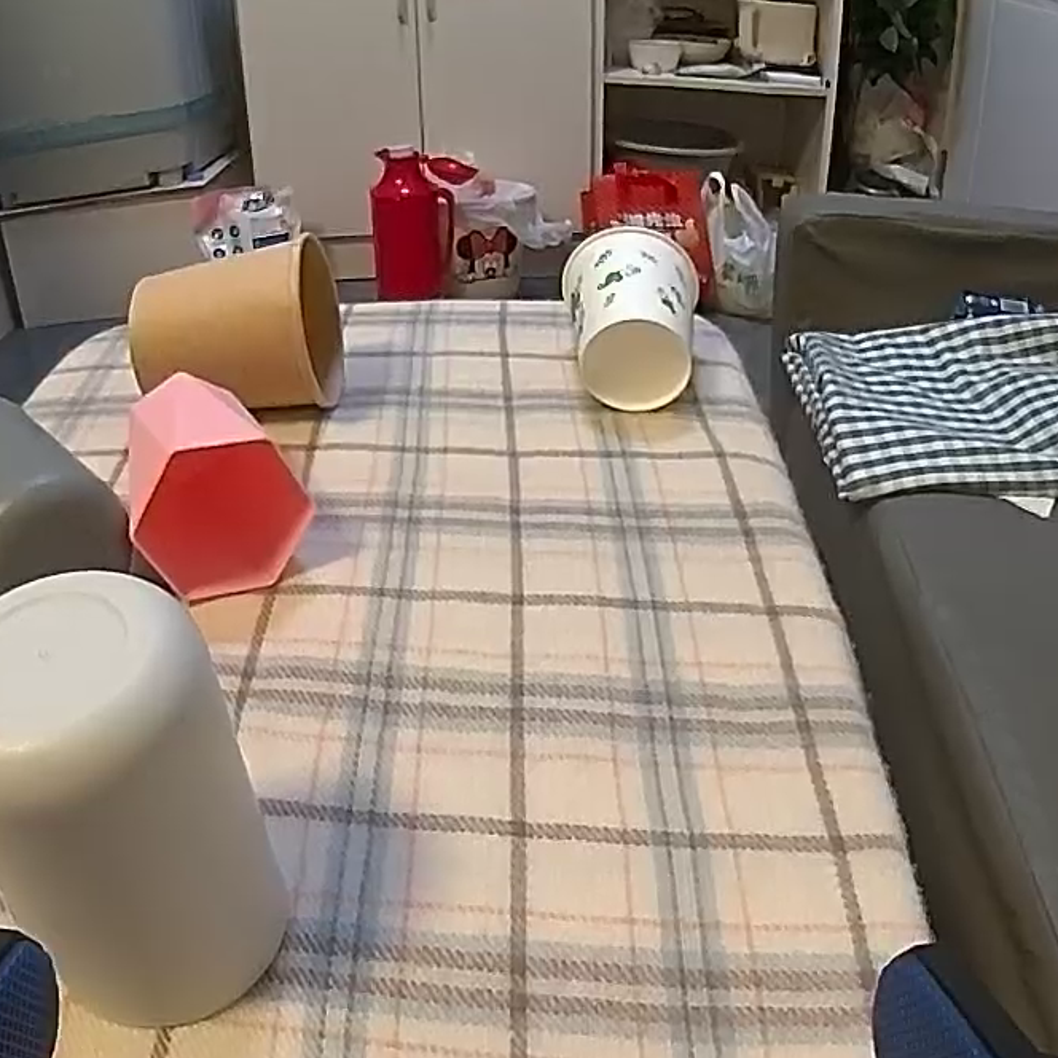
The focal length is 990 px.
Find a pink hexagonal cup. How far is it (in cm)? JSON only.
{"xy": [217, 513], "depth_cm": 34.6}
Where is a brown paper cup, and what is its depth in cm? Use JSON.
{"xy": [252, 325], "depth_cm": 41.9}
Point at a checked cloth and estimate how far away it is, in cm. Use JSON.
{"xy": [1006, 405], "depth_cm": 81.7}
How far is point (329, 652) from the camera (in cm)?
34.2
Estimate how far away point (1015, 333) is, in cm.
86.9
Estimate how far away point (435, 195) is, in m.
1.54
